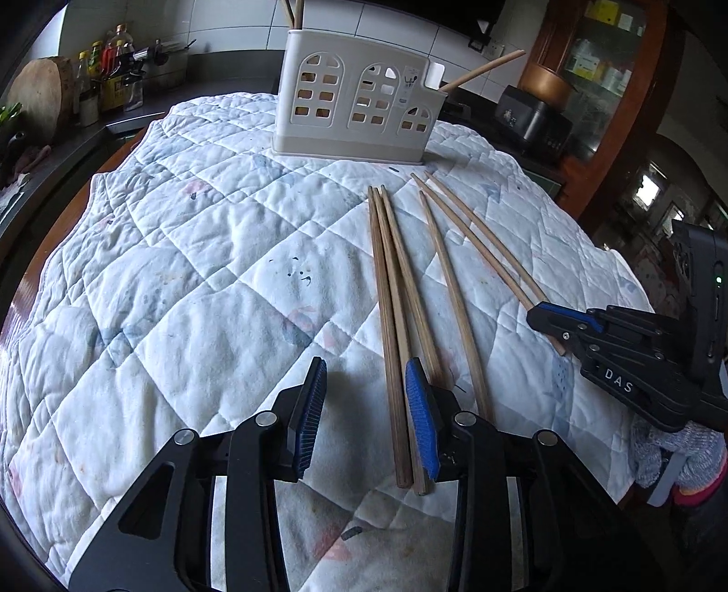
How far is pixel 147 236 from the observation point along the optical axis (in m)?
0.158

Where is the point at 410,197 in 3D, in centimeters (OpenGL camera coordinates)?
(4.3, 9.7, -26.7)

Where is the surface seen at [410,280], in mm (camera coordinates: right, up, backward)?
(28, 9, -183)

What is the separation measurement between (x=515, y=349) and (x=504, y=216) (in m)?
0.205

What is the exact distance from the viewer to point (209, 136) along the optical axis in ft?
0.925

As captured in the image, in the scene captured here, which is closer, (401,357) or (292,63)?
(401,357)

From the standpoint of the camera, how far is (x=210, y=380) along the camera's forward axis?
113 millimetres

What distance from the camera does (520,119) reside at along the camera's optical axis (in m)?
0.784

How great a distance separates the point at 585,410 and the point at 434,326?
13.8cm

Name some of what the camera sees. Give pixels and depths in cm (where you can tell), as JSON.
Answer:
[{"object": "black appliance", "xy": [533, 119], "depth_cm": 74.0}, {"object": "round wooden block", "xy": [39, 96]}, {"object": "quilted white cloth", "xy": [182, 283], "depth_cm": 14.2}, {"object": "cream utensil holder", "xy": [355, 109], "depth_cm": 25.0}]

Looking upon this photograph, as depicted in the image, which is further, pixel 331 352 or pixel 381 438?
pixel 331 352

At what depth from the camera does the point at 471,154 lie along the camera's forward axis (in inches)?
17.83

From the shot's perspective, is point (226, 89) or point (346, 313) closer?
point (346, 313)

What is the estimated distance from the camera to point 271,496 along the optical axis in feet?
0.169

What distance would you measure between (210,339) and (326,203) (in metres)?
0.146

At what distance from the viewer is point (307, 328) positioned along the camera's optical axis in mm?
146

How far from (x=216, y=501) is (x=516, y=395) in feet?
0.552

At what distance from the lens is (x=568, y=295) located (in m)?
0.236
